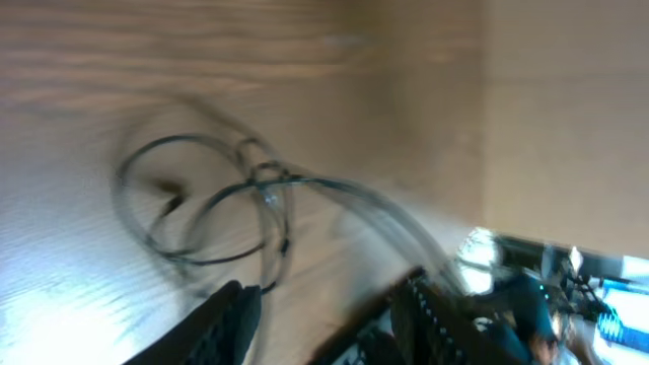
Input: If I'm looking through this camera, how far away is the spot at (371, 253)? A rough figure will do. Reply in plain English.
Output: About 54cm.
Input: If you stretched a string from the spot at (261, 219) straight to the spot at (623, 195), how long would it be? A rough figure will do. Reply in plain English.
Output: Straight line: 76cm.
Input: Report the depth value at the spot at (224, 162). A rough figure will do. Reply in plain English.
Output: It's roughly 34cm from the lens.
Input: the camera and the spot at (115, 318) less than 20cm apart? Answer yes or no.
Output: No
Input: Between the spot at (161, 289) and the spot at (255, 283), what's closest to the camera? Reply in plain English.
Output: Should be the spot at (161, 289).
